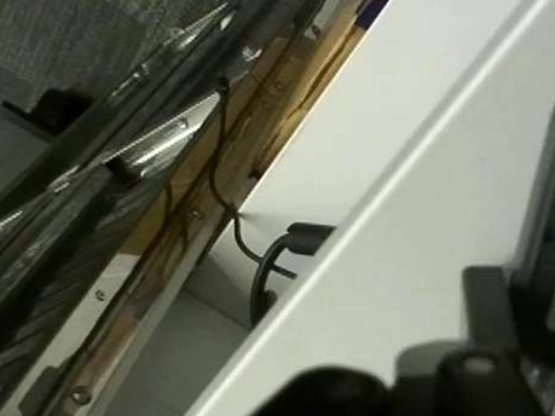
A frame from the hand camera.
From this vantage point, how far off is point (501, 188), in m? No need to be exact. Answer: The distance between the lens and point (501, 188) is 0.16 m.
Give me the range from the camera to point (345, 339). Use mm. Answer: The depth of point (345, 339) is 191 mm.
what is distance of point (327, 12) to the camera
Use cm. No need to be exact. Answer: Point (327, 12) is at a depth of 96 cm.
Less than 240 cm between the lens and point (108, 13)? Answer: Yes.
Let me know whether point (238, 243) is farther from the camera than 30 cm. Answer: Yes.
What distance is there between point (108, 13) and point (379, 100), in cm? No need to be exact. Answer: The Euclidean distance from point (108, 13) to point (379, 100) measures 127 cm.
